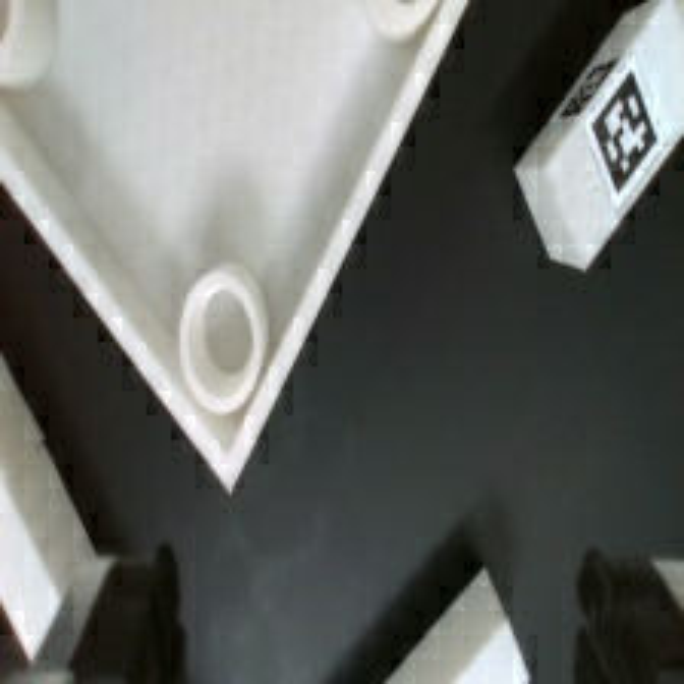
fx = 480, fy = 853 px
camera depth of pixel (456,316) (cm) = 22.8
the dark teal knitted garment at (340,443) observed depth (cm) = not in the image
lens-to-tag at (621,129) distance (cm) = 19.4
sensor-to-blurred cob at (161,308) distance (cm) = not in frame
